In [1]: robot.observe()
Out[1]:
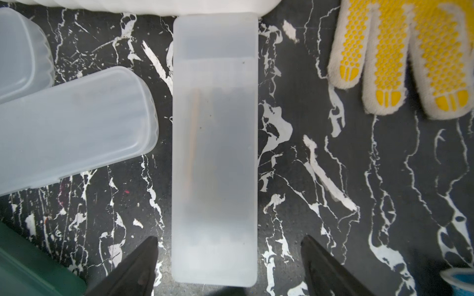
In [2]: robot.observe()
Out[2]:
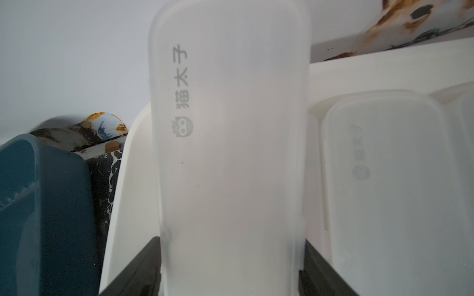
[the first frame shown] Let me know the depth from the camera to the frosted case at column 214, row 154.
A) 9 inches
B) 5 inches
B)
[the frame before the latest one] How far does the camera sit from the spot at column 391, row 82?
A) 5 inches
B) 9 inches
A)
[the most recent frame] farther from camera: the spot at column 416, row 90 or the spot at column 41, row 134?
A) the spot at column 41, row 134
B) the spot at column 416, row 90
A)
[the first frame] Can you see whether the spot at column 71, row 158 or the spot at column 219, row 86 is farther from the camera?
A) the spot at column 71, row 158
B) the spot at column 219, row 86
A)
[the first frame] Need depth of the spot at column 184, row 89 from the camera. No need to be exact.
5 inches.
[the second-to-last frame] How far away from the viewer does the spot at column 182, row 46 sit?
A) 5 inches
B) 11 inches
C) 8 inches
A)
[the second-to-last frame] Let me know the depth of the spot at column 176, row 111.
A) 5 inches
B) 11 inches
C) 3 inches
A)
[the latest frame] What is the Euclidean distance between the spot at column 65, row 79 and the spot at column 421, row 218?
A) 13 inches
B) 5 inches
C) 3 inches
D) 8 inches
A)
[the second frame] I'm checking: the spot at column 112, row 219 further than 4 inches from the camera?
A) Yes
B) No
A)
